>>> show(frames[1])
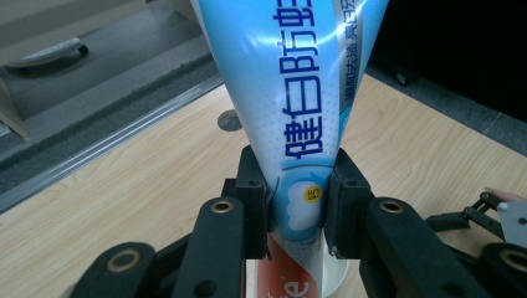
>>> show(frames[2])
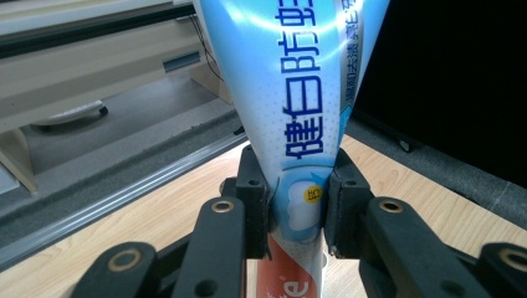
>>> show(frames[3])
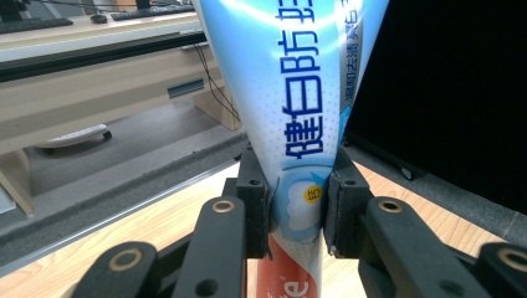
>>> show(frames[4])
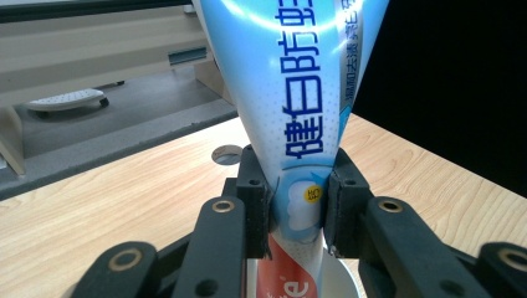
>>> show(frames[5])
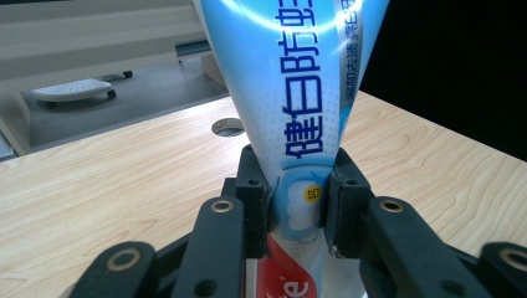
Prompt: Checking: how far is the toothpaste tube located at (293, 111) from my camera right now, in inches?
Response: 3.0 inches

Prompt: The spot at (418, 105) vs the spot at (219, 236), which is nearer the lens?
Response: the spot at (219, 236)

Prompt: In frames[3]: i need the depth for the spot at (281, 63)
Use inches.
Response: 2.8 inches

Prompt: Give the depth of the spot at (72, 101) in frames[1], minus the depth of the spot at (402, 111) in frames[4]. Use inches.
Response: 12.0 inches

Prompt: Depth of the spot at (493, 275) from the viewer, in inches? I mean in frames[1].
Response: 2.2 inches

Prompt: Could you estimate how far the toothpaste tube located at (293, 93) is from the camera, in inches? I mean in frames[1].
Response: 2.9 inches

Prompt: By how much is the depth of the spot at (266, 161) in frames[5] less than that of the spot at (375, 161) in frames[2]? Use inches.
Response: 15.6 inches

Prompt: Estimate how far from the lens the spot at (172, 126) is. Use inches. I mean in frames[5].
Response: 14.8 inches

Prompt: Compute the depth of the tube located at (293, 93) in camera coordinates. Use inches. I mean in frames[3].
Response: 2.9 inches

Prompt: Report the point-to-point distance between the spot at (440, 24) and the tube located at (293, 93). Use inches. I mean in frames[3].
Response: 42.9 inches

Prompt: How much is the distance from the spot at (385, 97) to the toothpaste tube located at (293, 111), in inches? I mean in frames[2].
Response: 46.5 inches

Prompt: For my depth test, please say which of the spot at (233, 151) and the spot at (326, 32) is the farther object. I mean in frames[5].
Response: the spot at (233, 151)

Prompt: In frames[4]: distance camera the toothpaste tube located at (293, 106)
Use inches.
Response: 3.0 inches

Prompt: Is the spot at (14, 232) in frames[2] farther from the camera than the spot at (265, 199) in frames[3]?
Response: yes

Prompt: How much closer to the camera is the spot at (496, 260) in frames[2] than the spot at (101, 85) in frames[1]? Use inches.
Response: 55.6 inches

